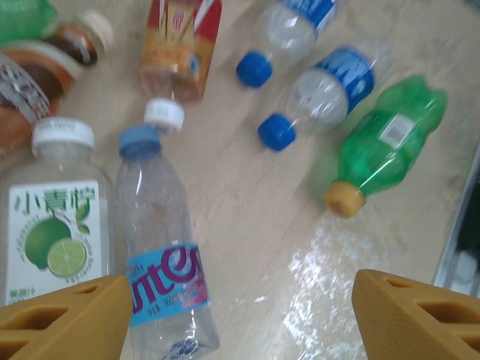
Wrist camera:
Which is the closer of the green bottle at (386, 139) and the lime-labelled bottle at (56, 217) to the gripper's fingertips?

the lime-labelled bottle

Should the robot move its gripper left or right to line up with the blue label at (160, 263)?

left

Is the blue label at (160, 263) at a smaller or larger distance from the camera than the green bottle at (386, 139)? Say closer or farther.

closer

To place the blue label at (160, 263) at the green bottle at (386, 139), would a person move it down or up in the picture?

up

